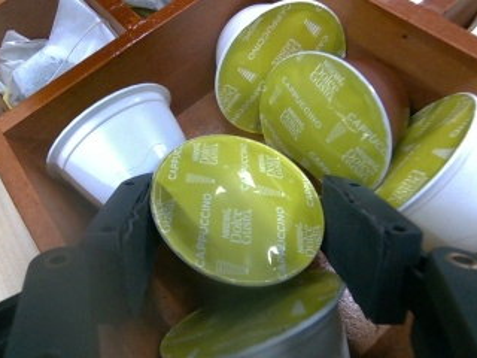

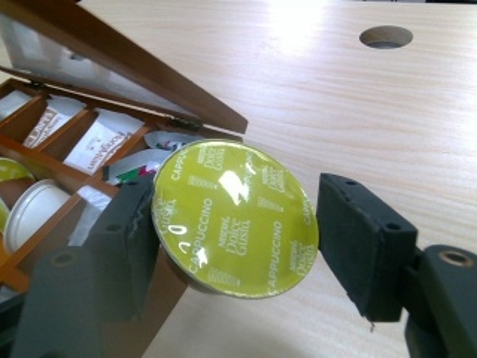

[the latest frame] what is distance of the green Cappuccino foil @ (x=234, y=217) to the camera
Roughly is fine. 8 cm
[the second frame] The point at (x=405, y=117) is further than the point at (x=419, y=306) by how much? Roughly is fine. 19 cm
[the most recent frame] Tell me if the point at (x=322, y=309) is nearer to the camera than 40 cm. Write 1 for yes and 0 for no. 1
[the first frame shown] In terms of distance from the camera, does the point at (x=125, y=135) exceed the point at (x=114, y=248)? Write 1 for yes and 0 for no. 1
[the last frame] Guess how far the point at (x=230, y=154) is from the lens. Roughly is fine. 10 cm
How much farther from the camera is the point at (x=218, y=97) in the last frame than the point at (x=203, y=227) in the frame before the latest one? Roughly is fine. 23 cm
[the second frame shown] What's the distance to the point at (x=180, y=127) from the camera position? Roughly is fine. 21 cm
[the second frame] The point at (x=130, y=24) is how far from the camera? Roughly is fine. 46 cm
